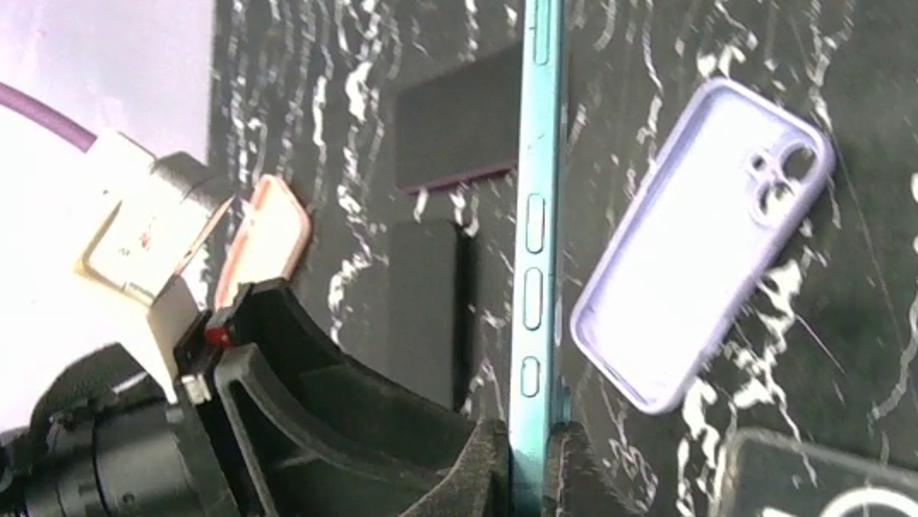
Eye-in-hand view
Measured point to point, the phone at (458, 112) and the lilac case at (735, 180) are 20.2 centimetres apart.
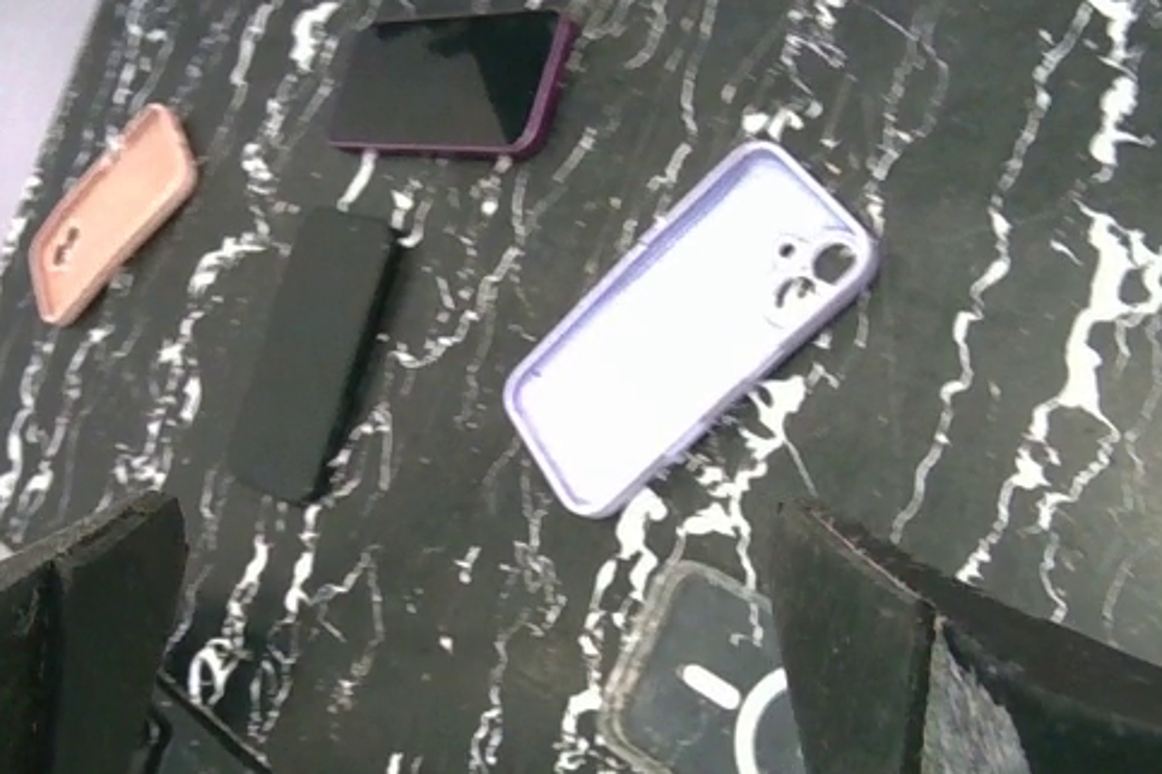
Measured point to point, the phone at (448, 92) and the lilac case at (751, 263) are 19.2 centimetres apart.
